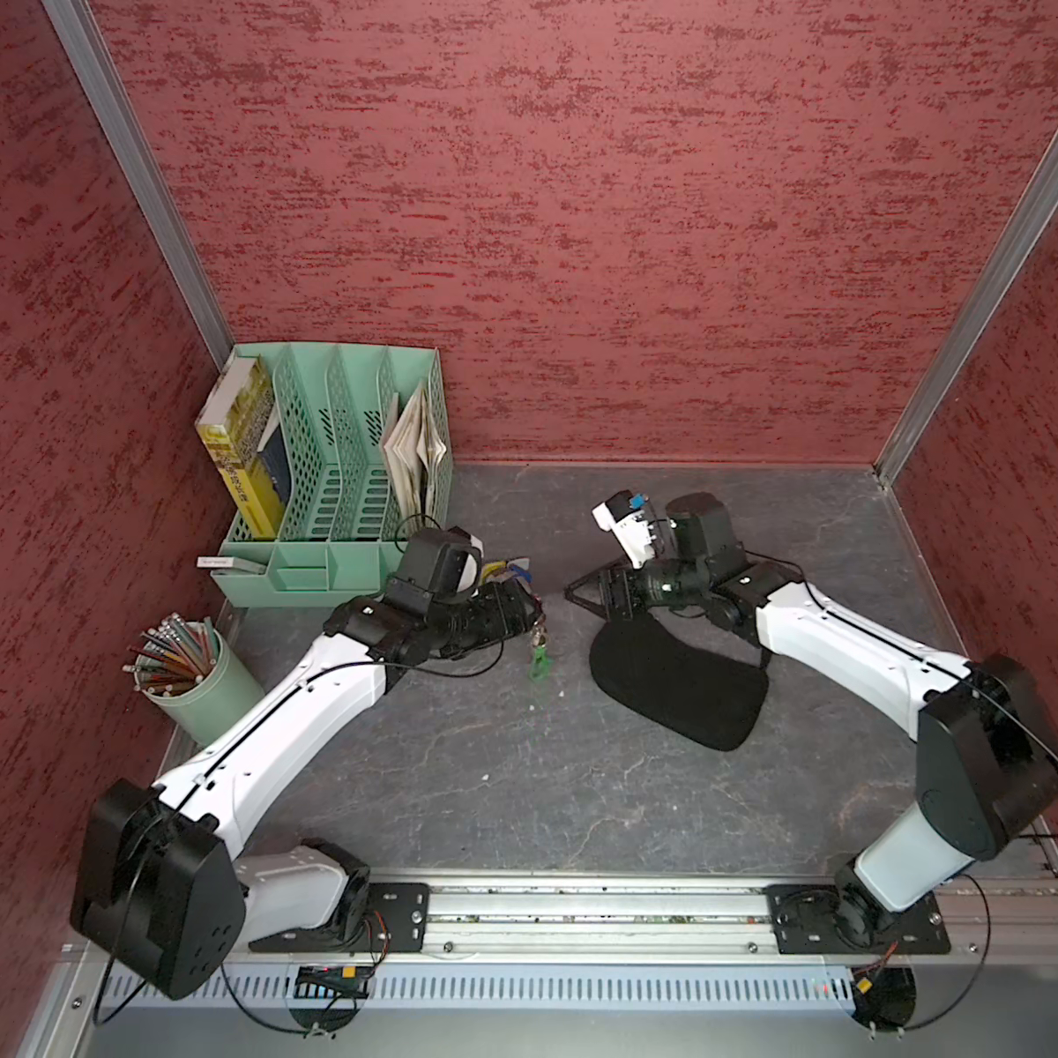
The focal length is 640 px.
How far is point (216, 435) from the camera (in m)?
0.91
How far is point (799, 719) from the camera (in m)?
0.92
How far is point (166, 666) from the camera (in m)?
0.82
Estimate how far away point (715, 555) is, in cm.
67.5
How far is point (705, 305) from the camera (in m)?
1.00
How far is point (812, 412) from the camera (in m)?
1.17
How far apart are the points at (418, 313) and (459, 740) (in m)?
0.66
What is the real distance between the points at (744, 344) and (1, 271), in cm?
97.0
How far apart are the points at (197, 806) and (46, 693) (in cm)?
43.4
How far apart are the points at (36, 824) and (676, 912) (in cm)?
72.9
